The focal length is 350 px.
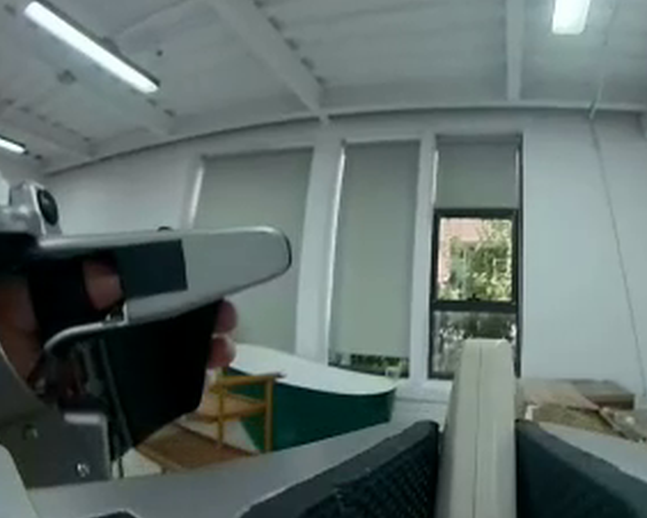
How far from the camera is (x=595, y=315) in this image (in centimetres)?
219.8

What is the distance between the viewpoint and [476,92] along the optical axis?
2.678 m

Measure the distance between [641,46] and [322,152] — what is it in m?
3.118

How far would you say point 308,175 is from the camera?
3772mm

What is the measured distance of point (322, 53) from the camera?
9.375ft

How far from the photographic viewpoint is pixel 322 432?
236.8 cm

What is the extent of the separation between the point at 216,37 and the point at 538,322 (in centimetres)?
365.9

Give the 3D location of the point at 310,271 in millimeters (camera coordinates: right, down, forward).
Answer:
(-125, 123, 3541)

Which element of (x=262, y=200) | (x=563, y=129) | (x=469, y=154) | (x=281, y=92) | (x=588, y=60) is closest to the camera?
(x=588, y=60)

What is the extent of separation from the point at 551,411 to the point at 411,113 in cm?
298.9

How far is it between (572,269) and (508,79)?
1707 mm

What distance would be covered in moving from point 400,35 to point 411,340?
8.609ft

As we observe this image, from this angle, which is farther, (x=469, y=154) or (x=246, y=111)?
(x=246, y=111)

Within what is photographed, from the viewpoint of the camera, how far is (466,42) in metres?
2.266

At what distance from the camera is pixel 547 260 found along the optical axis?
8.132ft

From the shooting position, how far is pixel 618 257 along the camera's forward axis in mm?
2127

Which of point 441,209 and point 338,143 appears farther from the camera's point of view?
point 338,143

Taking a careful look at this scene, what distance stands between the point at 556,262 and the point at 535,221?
41.4 cm

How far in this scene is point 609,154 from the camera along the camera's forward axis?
88.24 inches

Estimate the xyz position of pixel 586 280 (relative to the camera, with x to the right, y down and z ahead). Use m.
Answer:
(2.107, 0.201, 2.271)

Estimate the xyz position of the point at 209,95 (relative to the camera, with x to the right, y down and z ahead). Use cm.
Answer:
(-131.4, -171.8, 378.9)

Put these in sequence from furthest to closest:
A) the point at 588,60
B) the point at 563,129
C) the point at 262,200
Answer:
1. the point at 262,200
2. the point at 563,129
3. the point at 588,60

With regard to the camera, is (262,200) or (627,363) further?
(262,200)
